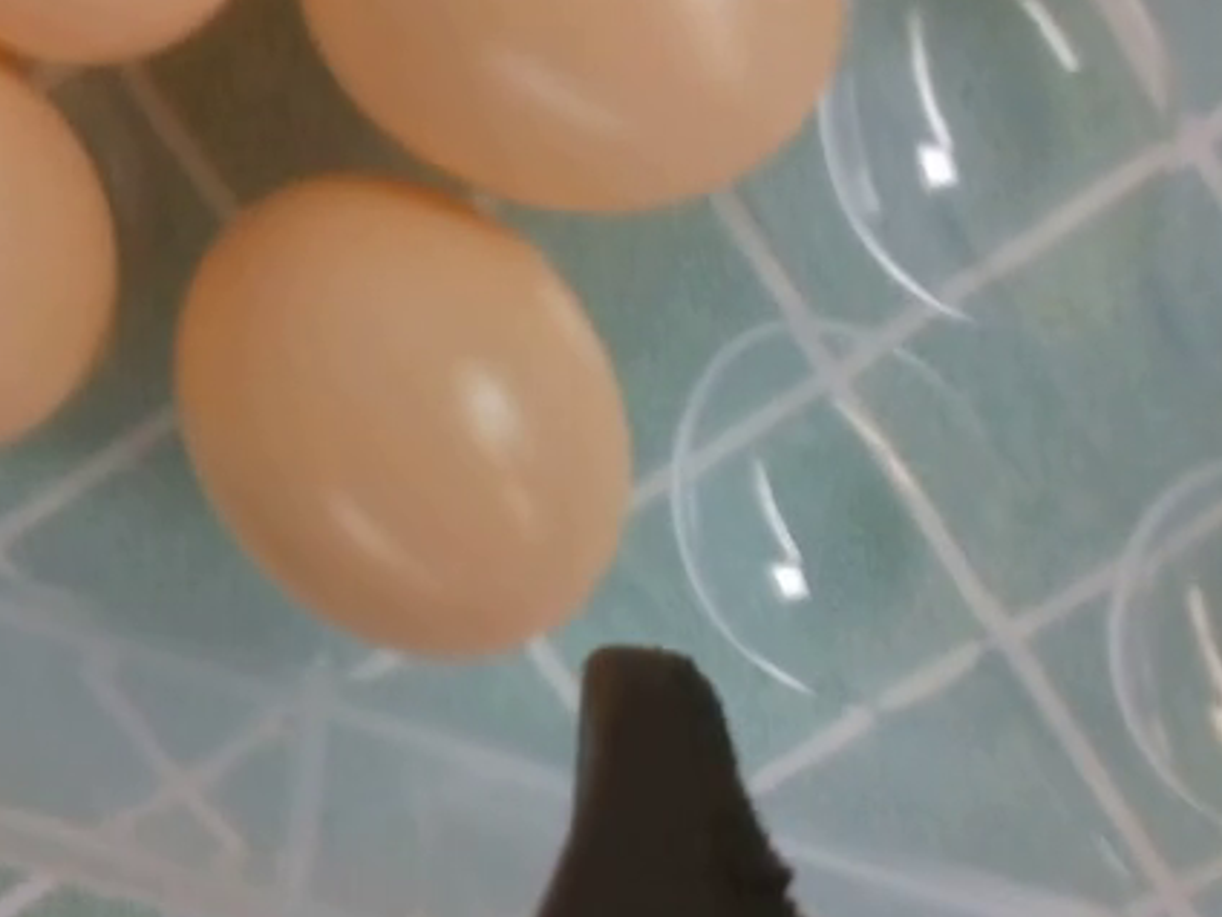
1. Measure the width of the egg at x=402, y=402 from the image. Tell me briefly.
The egg at x=402, y=402 is approximately 4.3 centimeters in width.
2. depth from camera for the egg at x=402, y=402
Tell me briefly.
The camera sees the egg at x=402, y=402 at a depth of 17.0 centimeters.
